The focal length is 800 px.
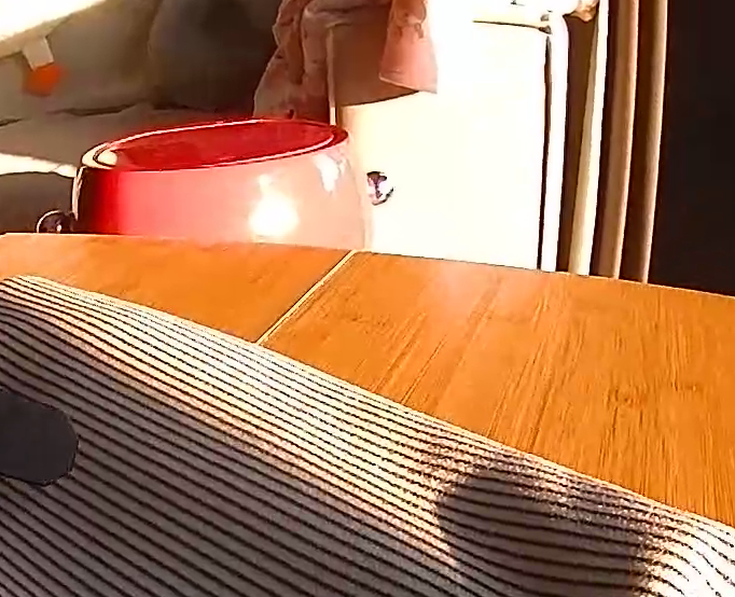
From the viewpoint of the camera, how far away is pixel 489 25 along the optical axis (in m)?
0.773

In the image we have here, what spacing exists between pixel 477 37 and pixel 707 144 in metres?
0.605

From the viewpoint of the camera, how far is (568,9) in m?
0.898

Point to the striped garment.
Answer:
(263,509)

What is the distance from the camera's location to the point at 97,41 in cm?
149.8

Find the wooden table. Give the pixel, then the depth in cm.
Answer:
(586, 369), 32.5 cm

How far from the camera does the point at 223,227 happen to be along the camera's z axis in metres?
0.563

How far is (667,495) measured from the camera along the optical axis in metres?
0.242

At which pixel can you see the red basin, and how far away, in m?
(220, 180), 0.560 m

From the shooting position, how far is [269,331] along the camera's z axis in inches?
14.38

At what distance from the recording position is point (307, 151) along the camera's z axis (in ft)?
1.955

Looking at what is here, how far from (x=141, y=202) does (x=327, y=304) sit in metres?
0.232

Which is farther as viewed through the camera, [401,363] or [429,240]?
[429,240]

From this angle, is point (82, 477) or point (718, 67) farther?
point (718, 67)

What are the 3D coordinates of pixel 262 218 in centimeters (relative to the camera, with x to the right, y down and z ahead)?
(-7.5, -5.9, 57.4)

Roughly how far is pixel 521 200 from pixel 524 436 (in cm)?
58.7

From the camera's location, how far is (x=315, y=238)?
59.9 cm

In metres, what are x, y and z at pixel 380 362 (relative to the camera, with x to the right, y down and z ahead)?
(0.006, 0.026, 0.332)

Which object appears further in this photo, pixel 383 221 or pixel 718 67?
pixel 718 67

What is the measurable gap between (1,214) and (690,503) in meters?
0.996
